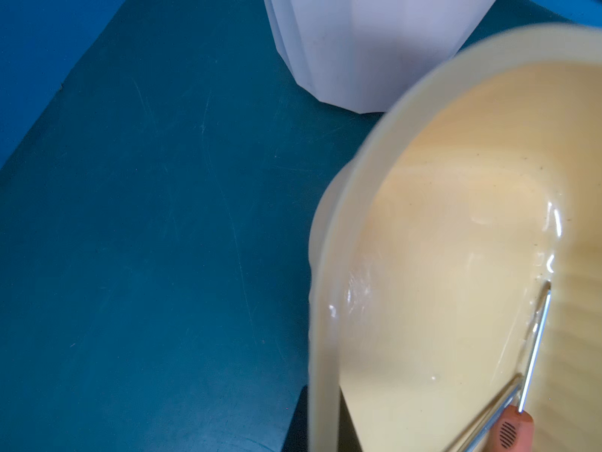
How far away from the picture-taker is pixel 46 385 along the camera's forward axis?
17.2cm

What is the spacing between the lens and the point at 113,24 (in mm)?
234

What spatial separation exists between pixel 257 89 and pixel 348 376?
0.693 feet

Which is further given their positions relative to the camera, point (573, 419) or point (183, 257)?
point (183, 257)

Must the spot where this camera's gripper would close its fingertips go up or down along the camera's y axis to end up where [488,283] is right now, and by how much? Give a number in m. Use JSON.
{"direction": "up", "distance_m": 0.024}

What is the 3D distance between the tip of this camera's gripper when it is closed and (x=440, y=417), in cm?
9.4

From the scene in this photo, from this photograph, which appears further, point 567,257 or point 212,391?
point 212,391

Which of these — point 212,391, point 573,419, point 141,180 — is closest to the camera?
point 573,419

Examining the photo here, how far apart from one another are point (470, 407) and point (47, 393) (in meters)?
0.26

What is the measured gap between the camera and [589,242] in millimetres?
117

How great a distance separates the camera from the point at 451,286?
12.9 cm

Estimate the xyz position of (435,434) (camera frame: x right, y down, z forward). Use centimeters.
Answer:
(7.6, 11.1, 13.3)

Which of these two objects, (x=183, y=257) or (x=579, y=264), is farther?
(x=183, y=257)

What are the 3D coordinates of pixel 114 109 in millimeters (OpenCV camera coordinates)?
(-146, -86, 216)

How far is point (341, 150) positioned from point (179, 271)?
0.15 metres

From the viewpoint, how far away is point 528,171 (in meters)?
0.12

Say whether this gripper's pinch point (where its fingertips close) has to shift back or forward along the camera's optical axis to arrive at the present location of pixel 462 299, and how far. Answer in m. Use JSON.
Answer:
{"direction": "forward", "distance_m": 0.037}

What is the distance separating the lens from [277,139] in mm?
210

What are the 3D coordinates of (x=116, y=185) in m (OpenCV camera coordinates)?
(-0.137, -0.028, 0.201)

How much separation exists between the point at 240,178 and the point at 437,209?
0.465ft

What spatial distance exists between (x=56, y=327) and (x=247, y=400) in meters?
0.14

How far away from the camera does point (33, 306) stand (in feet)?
0.60

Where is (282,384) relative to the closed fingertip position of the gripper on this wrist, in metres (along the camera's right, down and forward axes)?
(-0.020, 0.047, 0.077)

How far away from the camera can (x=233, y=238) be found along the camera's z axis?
19.2cm

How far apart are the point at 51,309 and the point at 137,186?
9.4 centimetres

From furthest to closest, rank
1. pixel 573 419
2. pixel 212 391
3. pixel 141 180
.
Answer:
pixel 141 180, pixel 212 391, pixel 573 419

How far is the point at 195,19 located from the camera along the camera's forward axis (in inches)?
9.24
